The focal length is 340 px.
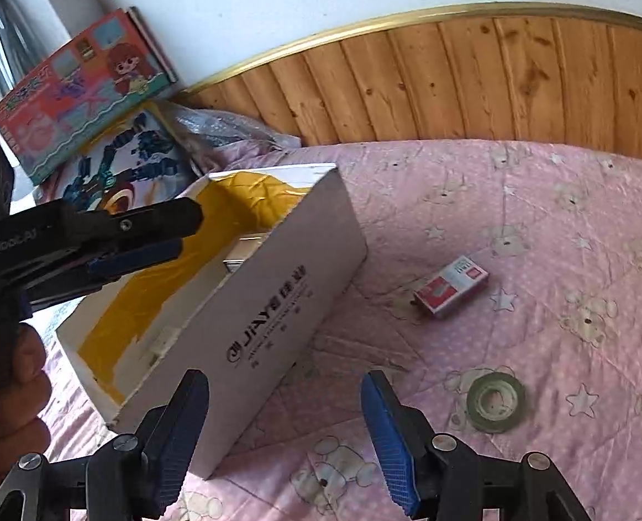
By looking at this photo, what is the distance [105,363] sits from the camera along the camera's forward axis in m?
0.354

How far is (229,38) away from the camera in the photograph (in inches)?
24.26

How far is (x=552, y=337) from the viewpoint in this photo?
0.237 meters

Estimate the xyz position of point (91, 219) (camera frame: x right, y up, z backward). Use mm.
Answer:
(-86, 17, -107)

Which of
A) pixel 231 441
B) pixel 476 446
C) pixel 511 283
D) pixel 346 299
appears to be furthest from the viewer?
pixel 346 299

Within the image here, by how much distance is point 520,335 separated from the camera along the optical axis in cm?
25.2

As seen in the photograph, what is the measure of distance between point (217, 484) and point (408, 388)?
0.601 ft

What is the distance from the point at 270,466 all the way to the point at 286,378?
8.7cm

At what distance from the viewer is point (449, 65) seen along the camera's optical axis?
1.489ft

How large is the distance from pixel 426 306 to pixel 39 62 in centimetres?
135.6

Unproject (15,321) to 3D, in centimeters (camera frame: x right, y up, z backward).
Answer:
(-14.4, -2.6, -11.1)

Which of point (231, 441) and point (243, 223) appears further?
point (243, 223)

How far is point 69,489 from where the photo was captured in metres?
0.050

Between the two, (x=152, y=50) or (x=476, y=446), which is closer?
(x=476, y=446)

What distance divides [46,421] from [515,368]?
620mm

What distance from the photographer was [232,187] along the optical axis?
1.463ft

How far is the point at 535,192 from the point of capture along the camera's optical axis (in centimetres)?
37.4
